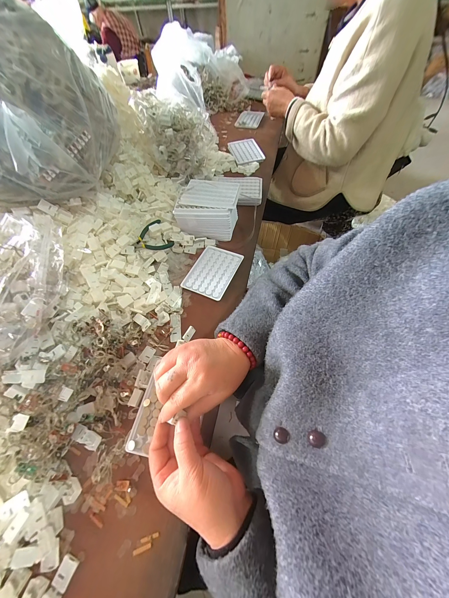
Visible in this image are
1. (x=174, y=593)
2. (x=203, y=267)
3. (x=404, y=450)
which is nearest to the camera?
(x=404, y=450)

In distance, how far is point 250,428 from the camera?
34.3cm

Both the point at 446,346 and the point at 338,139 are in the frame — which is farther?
the point at 338,139

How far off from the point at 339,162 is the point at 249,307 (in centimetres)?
74.8

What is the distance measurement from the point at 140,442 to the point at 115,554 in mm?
116

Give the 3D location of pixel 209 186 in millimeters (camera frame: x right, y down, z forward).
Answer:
(-35, -265, 512)

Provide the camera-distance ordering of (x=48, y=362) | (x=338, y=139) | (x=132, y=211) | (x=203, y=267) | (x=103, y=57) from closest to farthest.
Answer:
(x=48, y=362)
(x=203, y=267)
(x=132, y=211)
(x=338, y=139)
(x=103, y=57)

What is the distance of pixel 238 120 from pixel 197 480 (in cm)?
117.7

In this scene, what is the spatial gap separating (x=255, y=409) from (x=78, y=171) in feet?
1.671

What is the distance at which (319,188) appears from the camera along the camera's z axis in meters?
0.863

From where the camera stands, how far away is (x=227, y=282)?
0.467 m

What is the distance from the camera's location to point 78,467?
31.3 cm

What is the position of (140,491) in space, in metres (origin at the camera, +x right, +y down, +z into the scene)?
(-0.114, 0.261, 0.295)

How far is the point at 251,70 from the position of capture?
4.430 feet

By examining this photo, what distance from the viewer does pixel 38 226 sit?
1.381 feet

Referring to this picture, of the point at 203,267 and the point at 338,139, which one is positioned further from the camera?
the point at 338,139

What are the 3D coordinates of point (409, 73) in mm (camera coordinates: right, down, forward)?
(552, -674, 652)

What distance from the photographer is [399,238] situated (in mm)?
189

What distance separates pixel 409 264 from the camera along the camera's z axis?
18.8cm

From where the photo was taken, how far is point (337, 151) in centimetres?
71.2

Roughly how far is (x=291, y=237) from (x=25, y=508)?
1005 millimetres

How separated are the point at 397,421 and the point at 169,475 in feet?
0.723

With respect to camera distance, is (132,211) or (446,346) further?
(132,211)
